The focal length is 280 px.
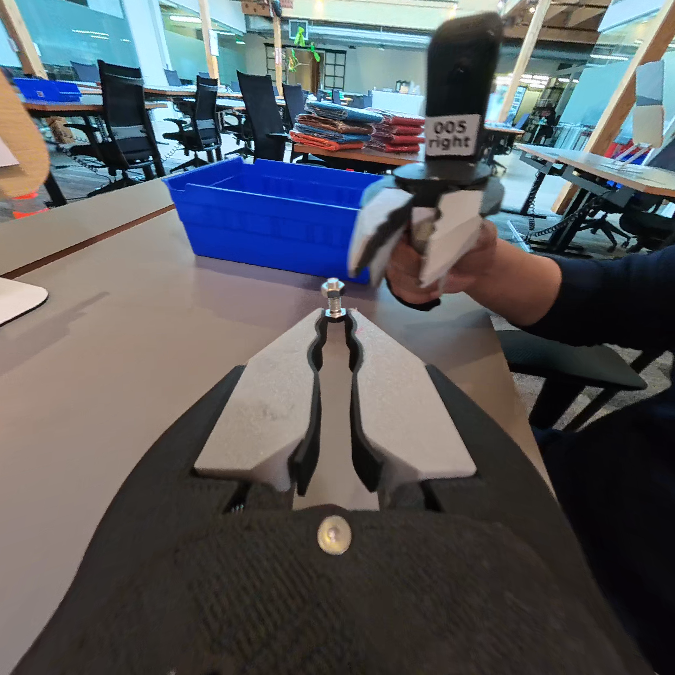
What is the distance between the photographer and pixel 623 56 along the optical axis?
3925 mm

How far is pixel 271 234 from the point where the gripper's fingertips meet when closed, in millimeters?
266

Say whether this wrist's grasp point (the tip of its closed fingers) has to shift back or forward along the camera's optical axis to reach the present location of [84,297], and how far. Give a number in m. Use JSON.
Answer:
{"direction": "forward", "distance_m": 0.172}

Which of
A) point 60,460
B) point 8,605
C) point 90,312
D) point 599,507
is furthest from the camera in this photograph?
point 90,312

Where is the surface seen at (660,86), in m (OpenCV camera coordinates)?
(1.907, -1.485, 1.675)

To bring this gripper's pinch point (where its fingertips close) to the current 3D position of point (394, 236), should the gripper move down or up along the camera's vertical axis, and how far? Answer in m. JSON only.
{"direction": "up", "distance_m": 0.061}

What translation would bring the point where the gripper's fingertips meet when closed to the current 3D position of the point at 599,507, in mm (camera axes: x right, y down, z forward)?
(234, 166, 100)

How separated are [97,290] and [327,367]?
0.29m

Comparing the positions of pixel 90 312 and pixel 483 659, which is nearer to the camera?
pixel 483 659

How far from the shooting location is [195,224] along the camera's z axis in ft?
1.27

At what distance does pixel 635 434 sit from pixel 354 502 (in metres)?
0.27

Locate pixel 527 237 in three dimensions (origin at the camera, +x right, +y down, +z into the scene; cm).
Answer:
(181.4, -95.3, 269.8)

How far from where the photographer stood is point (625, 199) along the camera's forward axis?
1649 millimetres

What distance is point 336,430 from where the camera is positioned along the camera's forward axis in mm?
223

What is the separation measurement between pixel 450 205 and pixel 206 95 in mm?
4089

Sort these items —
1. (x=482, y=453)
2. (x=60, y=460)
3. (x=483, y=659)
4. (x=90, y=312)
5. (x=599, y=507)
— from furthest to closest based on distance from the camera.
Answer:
(x=90, y=312) > (x=599, y=507) > (x=60, y=460) > (x=482, y=453) > (x=483, y=659)

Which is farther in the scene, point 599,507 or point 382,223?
point 599,507

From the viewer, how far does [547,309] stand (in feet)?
1.09

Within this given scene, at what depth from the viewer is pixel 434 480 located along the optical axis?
63mm

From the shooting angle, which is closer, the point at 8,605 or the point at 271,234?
the point at 8,605

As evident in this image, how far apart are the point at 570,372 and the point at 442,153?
0.35 meters

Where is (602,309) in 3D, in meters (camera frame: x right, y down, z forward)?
(0.310, -0.033, 0.331)

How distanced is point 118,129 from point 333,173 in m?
2.82

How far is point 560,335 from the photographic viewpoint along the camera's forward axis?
1.179 ft

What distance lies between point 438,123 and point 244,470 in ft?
0.88

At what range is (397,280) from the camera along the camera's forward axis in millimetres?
263

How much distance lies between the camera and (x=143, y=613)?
41 millimetres
